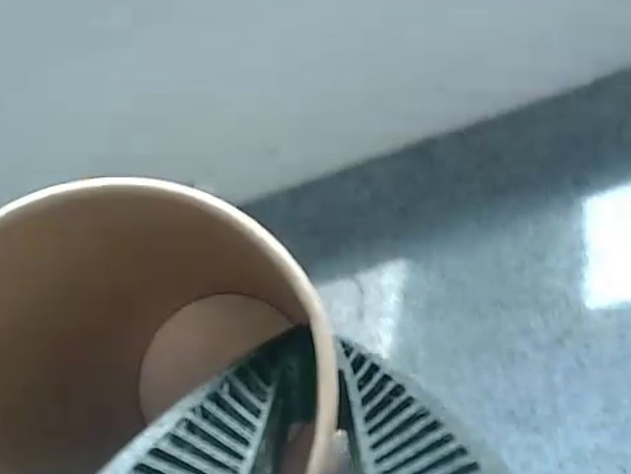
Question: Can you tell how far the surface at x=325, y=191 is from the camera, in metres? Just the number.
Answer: 0.526

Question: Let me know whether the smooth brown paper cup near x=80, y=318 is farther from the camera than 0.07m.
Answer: Yes.

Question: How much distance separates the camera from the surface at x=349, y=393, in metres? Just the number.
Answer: 0.109

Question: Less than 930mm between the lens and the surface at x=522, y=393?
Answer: Yes.

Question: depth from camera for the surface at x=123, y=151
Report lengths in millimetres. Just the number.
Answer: 446

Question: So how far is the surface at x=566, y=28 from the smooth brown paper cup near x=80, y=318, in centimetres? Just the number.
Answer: 41.9

